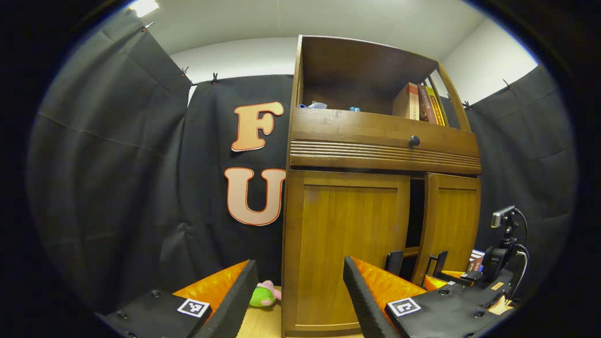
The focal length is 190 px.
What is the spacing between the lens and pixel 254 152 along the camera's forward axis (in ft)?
2.944

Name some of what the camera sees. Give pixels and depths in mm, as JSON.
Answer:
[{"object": "wooden shoe cabinet", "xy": [334, 140], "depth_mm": 384}, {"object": "knob", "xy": [414, 140], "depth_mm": 359}]

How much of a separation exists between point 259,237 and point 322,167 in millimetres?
665

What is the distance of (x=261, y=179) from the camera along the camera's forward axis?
877 millimetres

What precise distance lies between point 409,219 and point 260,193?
67.7 cm

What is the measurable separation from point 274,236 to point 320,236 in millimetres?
563

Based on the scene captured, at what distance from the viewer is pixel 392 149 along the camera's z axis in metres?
0.376

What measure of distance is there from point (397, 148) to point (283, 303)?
0.492 meters

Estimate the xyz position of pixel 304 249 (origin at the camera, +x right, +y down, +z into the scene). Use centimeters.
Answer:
(0.9, 18.7, 34.8)

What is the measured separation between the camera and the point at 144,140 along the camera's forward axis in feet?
1.932

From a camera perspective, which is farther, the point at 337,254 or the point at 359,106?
the point at 359,106

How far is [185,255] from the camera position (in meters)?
0.696

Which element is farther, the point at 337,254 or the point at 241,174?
the point at 241,174

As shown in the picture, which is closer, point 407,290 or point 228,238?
point 407,290

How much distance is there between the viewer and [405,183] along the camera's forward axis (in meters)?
0.370

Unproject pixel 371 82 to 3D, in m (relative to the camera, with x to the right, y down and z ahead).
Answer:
(0.345, -0.487, 0.764)

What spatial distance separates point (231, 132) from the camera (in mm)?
932

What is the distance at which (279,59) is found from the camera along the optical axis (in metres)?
1.130
